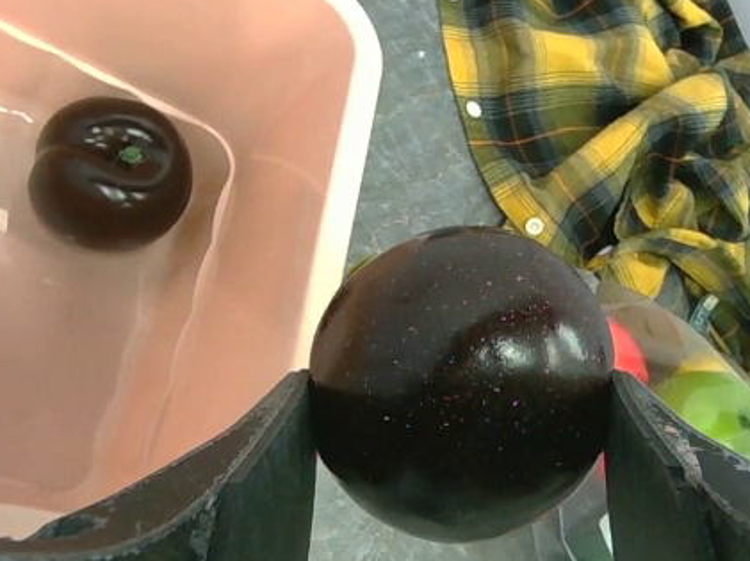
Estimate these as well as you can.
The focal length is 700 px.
Would it be a mistake to describe the glossy dark purple-brown fruit near (460, 362) as being to the right of the light green fruit near (722, 406) in this photo? Answer: yes
To shift a zoomed-in viewing window from the glossy dark purple-brown fruit near (460, 362) over to the light green fruit near (722, 406), would the window move right or left? Answer: right
Suppose a cable pulls the light green fruit near (722, 406) and the glossy dark purple-brown fruit near (460, 362) toward the lens at the same speed. Does the glossy dark purple-brown fruit near (460, 362) arrive first? Answer: yes
